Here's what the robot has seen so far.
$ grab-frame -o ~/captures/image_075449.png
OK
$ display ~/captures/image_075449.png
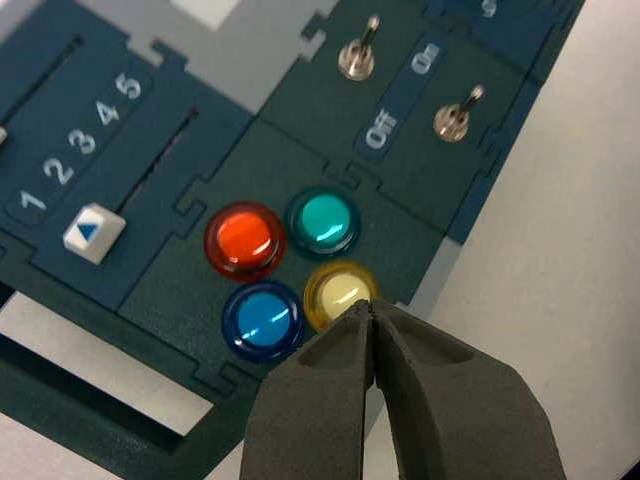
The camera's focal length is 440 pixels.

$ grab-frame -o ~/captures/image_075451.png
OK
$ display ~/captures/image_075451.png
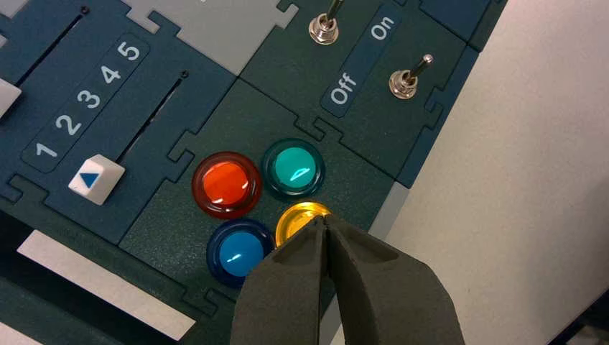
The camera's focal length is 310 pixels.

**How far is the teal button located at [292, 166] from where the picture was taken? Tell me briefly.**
Close to 15.0 centimetres.

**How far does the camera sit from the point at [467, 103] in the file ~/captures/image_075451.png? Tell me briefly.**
Roughly 27.7 centimetres from the viewpoint.

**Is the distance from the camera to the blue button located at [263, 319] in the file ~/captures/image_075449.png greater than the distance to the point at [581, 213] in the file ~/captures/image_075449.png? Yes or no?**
no

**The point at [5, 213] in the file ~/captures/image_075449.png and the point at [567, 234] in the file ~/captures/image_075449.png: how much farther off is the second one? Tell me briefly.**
The point at [567, 234] in the file ~/captures/image_075449.png sits 12.9 centimetres further back.

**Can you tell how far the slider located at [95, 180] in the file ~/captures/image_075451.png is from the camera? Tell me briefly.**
I'd estimate 12.9 centimetres.

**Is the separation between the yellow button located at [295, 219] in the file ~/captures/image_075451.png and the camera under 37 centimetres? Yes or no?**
yes

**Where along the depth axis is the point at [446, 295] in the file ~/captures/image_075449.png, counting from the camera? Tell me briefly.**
It's about 27.4 centimetres away.

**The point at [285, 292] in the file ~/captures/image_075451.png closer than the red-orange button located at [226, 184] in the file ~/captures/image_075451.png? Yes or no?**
yes

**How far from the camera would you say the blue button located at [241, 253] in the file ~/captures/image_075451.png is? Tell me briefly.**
14.2 centimetres, roughly.

